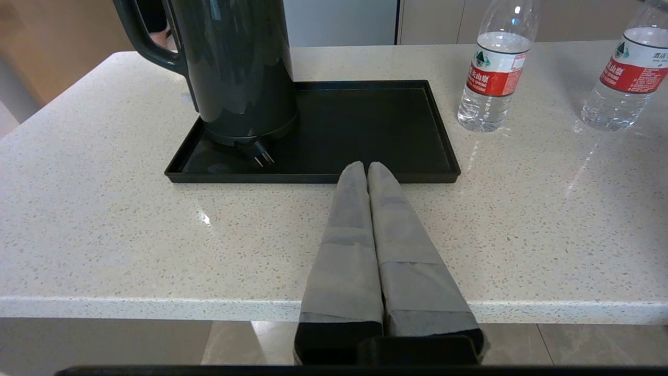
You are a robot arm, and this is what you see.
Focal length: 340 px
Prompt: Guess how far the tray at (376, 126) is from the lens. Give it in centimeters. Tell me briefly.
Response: Looks like 49 centimeters.

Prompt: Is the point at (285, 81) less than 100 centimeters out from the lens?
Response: Yes

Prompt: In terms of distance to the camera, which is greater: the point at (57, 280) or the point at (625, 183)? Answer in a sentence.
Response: I'd go with the point at (625, 183).

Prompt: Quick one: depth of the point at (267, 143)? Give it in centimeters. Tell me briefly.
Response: 43 centimeters from the camera.

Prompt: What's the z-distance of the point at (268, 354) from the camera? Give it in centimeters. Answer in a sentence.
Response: That's 109 centimeters.

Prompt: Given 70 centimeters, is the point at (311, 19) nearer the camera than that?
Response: No

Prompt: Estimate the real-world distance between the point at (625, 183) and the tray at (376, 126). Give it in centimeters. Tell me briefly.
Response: About 31 centimeters apart.

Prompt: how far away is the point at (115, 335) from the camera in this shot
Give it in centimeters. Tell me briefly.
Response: 67 centimeters.

